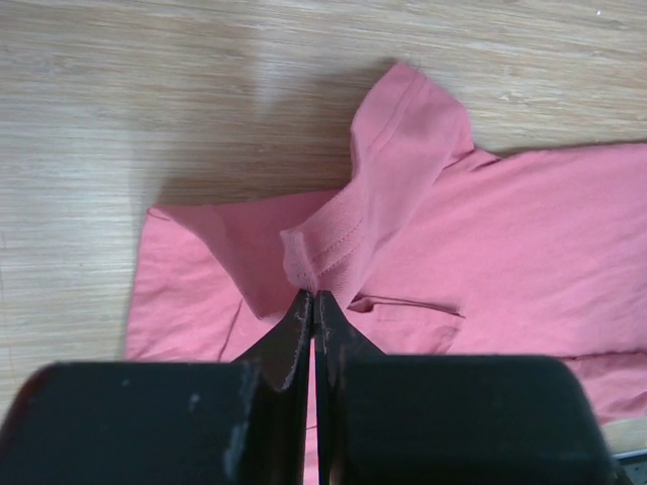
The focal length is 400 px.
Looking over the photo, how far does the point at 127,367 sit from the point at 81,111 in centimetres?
23.2

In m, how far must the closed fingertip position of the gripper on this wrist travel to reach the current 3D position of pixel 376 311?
0.183

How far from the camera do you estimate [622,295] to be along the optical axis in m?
0.396

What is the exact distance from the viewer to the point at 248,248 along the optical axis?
0.806 feet

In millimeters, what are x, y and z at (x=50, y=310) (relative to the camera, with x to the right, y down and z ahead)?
(-185, 44, 264)

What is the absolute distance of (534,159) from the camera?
0.969 feet

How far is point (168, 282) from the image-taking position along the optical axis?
0.272m

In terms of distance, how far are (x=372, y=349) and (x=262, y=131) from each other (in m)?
0.189

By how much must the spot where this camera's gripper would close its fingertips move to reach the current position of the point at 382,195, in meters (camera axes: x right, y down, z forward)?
(0.041, -0.050, 0.109)

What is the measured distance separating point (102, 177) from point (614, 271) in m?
0.439

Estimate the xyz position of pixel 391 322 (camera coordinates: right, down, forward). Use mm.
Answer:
(56, 65, 333)

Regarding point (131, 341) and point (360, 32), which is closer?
point (360, 32)

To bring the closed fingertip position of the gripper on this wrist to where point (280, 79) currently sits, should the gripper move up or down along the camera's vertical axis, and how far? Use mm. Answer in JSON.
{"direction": "up", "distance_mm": 115}

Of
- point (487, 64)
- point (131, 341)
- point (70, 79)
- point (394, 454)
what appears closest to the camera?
point (394, 454)

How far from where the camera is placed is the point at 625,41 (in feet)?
0.890

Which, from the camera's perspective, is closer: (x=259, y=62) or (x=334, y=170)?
(x=259, y=62)

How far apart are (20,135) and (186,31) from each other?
10.7cm

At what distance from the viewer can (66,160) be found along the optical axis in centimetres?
22.5

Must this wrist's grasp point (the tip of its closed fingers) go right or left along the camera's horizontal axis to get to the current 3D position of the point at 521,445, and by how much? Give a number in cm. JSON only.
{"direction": "right", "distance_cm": 1.8}

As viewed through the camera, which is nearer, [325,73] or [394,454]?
[394,454]

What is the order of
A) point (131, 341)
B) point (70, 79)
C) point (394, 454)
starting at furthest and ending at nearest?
point (131, 341), point (70, 79), point (394, 454)

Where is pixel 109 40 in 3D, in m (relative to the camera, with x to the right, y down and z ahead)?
(-0.112, -0.106, 0.204)

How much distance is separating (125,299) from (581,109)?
1.164 ft

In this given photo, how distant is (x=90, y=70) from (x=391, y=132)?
173mm

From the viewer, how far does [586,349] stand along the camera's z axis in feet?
1.393

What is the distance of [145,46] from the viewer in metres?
0.209

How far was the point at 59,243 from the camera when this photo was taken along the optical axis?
245 millimetres
